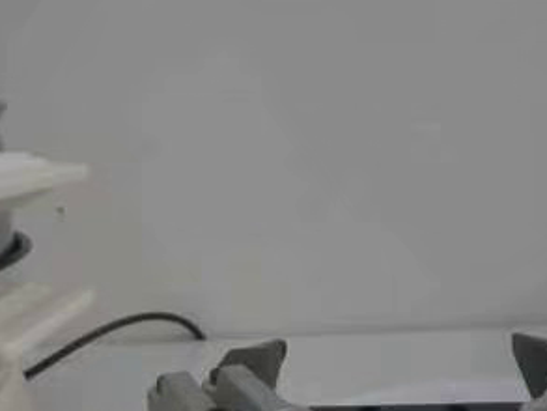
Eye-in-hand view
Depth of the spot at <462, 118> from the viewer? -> Along the camera's viewing axis, the spot at <462, 118> is 0.534 m out.
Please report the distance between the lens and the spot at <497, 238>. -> The spot at <497, 238> lies at roughly 0.550 m from the camera.
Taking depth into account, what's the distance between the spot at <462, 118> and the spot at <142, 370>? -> The Euclidean distance from the spot at <462, 118> to the spot at <142, 370> measures 0.353 m.
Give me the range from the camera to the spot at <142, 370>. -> The depth of the spot at <142, 370> is 0.546 m.
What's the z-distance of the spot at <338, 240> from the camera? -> In this image, the depth of the spot at <338, 240> is roughly 0.565 m.
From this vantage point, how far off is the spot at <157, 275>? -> The camera depth at the spot at <157, 275> is 0.590 m.
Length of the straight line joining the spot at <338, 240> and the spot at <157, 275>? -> The distance separating the spot at <338, 240> and the spot at <157, 275> is roughly 0.169 m.
